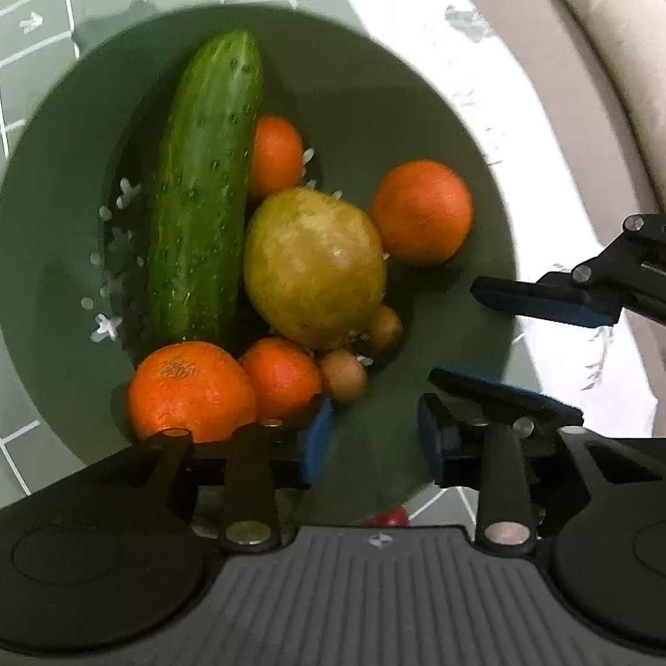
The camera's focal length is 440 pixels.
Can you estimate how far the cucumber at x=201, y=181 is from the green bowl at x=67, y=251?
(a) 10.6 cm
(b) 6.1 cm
b
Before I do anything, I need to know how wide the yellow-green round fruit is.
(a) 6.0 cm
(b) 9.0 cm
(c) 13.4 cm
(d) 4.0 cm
a
